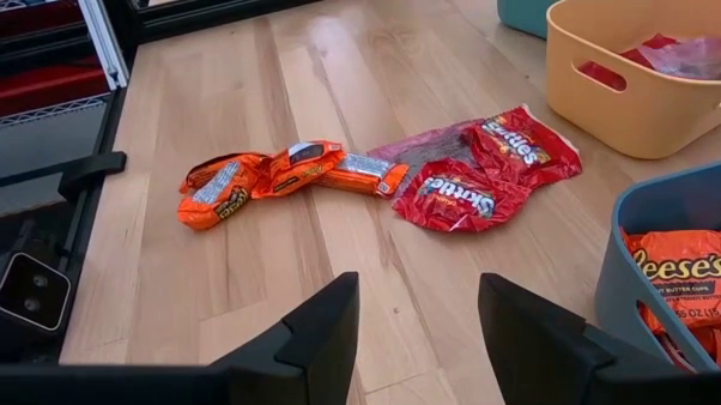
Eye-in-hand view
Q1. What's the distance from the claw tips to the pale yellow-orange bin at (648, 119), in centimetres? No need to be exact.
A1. 25 cm.

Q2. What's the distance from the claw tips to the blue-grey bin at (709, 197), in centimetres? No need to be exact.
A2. 19 cm.

